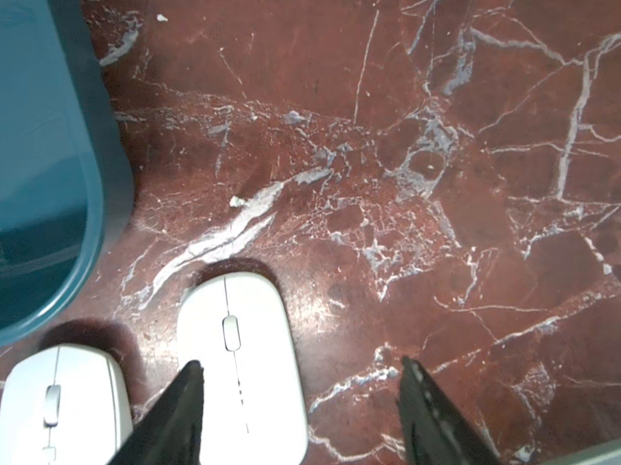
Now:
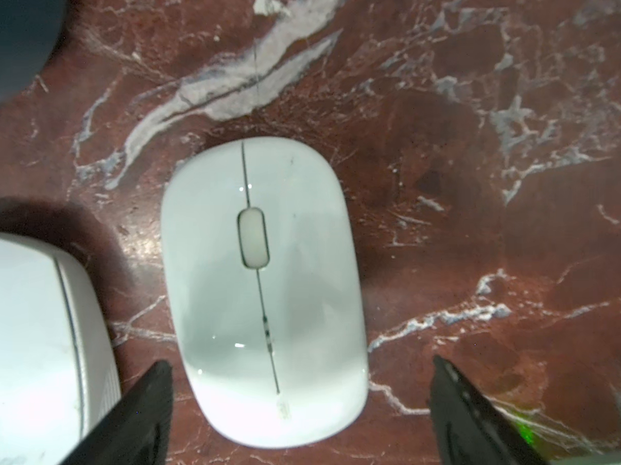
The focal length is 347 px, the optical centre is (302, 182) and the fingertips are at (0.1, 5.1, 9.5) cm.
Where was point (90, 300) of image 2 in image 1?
[123, 388]
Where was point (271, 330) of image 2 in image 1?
[243, 390]
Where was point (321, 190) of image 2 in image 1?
[270, 300]
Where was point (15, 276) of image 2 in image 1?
[82, 372]
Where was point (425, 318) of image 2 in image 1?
[345, 382]
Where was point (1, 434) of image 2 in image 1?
out of view
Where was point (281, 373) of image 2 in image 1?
[251, 423]
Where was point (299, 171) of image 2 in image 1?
[257, 290]
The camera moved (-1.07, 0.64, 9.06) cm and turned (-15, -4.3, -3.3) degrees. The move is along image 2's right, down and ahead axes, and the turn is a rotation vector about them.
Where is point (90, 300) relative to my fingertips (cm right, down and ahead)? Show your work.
Same point in image 1: (123, 388)
Lens distortion: small
With the camera's turn undone = (123, 388) rotated by (15, 4.3, 3.3) degrees = (163, 267)
Parallax in x = 163 - 90 = 73 px
Pixels from centre = 163 - 302 = -139 px
Depth = (focal length · move right - pixels from centre · move ahead) / parallax = (347 · (-1.07) - (-139) · 9.06) / 73 = (-371.29 - (-1259.34)) / 73 = 888.05 / 73 = 12.2 cm
Right of the camera ≈ -7.4 cm
Down from the camera ≈ 3.9 cm
From the fingertips = (right, down, depth) - fingertips = (-7.4, 3.9, 12.2) - (0.1, 5.1, 9.5) = (-7.5, -1.2, 2.7) cm
If I closed now, would that point be between the fingertips? no
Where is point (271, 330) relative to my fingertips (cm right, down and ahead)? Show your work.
Same point in image 1: (243, 390)
Lens distortion: small, but non-square pixels can throw off triangulation
Depth ≈ 10.2 cm
Right of the camera ≈ -0.9 cm
Down from the camera ≈ 4.1 cm
From the fingertips = (right, down, depth) - fingertips = (-0.9, 4.1, 10.2) - (0.1, 5.1, 9.5) = (-1.0, -1.0, 0.7) cm
If I closed now, would that point be between the fingertips? maybe
